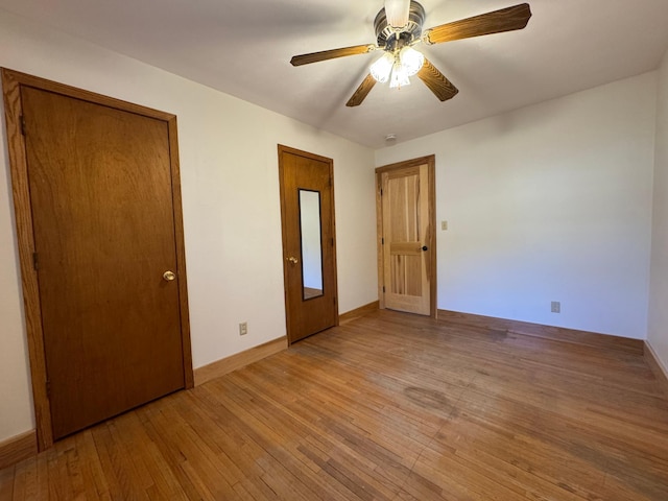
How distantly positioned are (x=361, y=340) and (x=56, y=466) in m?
2.41

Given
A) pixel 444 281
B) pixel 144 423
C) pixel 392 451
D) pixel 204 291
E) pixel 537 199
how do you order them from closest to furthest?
1. pixel 392 451
2. pixel 144 423
3. pixel 204 291
4. pixel 537 199
5. pixel 444 281

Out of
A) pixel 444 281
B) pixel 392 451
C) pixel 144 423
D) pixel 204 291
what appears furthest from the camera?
pixel 444 281

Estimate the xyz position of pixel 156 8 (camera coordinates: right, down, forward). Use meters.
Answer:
(-0.99, -1.34, 1.46)

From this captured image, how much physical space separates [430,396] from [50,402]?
2446 millimetres

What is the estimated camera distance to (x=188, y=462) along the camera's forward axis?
4.72 feet

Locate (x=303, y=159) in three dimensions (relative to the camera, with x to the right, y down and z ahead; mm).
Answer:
(-357, -1060, 3055)

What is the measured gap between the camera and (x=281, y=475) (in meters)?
1.35

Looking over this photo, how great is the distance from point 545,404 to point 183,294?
276 centimetres

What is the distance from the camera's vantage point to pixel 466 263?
3389 millimetres

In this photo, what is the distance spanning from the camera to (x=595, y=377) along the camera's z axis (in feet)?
6.88

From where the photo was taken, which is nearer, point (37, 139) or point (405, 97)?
point (37, 139)

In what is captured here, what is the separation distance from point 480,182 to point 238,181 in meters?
2.80

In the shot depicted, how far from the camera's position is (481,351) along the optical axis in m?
2.63

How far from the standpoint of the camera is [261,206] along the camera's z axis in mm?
2648

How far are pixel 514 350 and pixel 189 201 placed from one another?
3.30m

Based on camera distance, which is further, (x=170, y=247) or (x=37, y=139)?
(x=170, y=247)

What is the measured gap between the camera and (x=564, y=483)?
4.05ft

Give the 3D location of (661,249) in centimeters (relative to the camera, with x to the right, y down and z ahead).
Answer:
(257, 0, 206)

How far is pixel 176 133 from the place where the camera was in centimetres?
207

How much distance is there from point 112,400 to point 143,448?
1.64 ft

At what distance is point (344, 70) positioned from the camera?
6.73 feet
